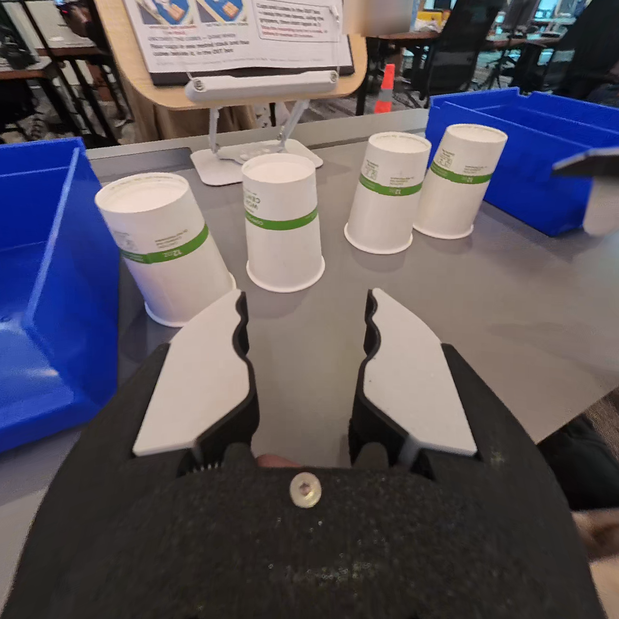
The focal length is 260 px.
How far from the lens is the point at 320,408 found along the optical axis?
0.197m

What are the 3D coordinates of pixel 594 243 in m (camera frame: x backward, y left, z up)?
(-0.339, -0.372, 0.086)

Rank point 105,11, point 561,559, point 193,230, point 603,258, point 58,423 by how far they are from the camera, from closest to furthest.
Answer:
1. point 561,559
2. point 58,423
3. point 193,230
4. point 105,11
5. point 603,258

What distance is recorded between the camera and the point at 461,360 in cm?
8.3

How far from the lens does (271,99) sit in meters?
0.366

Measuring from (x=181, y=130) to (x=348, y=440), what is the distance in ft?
6.105

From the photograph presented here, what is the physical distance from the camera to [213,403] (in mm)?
69

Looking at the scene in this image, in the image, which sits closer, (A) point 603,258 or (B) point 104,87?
(A) point 603,258

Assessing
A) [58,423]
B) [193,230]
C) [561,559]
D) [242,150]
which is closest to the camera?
[561,559]

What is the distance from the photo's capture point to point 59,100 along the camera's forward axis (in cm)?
177.8

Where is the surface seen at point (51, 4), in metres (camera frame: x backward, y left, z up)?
(-2.336, 2.321, 2.739)

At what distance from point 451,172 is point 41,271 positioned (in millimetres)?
369

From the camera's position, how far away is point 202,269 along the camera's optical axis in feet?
0.729

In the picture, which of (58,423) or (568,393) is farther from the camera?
(568,393)

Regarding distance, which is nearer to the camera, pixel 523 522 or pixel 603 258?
pixel 523 522

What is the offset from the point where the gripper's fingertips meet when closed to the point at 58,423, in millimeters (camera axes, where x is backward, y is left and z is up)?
(-13, 150, -78)

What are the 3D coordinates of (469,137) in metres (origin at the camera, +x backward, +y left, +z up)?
(-0.277, -0.171, 0.184)

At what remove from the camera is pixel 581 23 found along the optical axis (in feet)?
7.191

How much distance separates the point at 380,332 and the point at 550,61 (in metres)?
3.984

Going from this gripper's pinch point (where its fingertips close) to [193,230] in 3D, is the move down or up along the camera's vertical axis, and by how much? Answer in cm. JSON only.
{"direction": "up", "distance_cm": 5.2}

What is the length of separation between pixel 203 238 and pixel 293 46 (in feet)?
1.104

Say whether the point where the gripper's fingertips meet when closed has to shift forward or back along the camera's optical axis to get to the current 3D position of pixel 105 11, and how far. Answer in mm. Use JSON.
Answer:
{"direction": "forward", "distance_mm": 138}

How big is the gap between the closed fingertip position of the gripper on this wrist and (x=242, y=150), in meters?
0.503

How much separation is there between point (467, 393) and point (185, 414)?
2.99 inches

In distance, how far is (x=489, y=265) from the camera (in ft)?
1.010

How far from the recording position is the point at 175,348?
0.087 metres

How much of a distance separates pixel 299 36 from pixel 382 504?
1.678 feet
